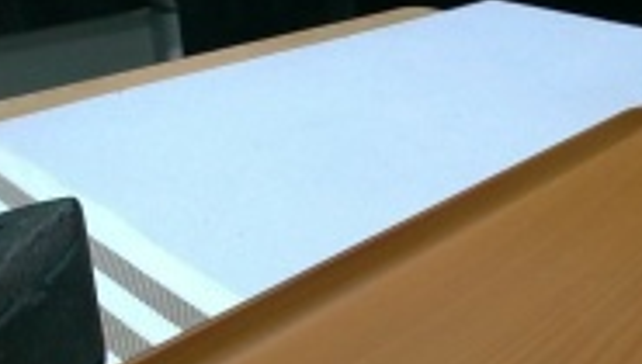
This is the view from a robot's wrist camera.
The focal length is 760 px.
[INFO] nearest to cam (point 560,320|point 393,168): point 560,320
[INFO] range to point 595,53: 56.8 centimeters
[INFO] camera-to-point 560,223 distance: 31.4 centimeters
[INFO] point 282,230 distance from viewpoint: 32.6 centimeters
